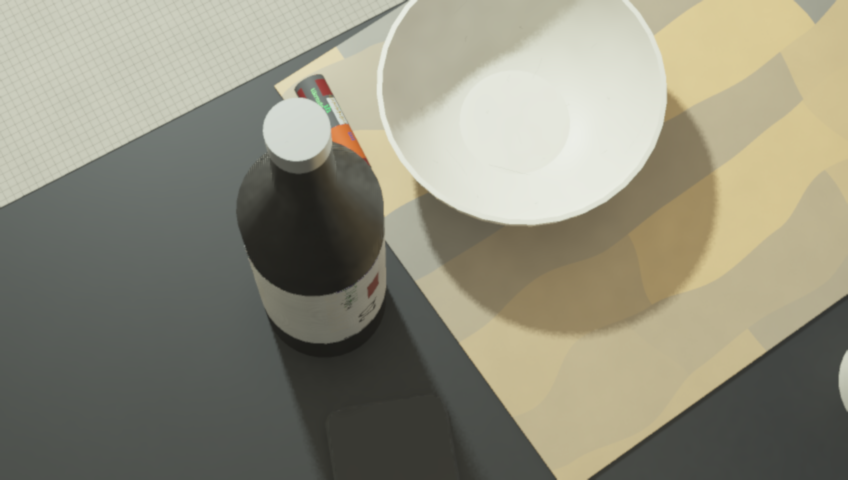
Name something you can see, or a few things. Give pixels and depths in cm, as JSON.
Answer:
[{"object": "bowl", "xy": [522, 103], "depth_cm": 104.0}]

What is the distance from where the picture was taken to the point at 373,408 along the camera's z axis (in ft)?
3.22

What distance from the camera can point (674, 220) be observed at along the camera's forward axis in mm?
1024

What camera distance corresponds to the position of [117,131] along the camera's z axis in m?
1.69

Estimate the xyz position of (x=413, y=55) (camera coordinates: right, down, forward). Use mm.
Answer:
(-7, -116, 1017)

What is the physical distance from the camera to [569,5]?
40.38 inches

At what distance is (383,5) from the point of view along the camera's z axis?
1731 millimetres

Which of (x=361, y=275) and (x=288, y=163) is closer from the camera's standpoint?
(x=288, y=163)

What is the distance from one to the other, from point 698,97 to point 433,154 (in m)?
0.18

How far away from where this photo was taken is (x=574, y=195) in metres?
1.00

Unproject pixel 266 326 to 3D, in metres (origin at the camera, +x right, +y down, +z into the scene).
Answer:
(-0.098, 0.054, 1.003)

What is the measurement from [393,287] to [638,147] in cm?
17.5

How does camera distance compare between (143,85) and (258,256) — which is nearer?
(258,256)

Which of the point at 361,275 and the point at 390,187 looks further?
the point at 390,187

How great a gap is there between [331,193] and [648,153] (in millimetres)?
261

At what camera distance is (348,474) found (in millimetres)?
969

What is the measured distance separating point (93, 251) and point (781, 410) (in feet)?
1.44

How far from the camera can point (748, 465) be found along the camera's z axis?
0.98 meters
